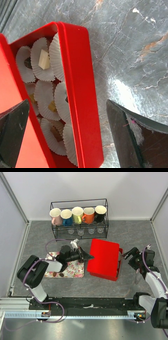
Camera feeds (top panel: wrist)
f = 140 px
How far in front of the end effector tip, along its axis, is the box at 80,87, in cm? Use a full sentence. Moving straight along its axis, the tool tip reaches the level of the box at 80,87 after 4.3 cm.
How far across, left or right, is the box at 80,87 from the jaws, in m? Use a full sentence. The sideways correction needed to align the end effector with the box at 80,87 is 0.018 m right.
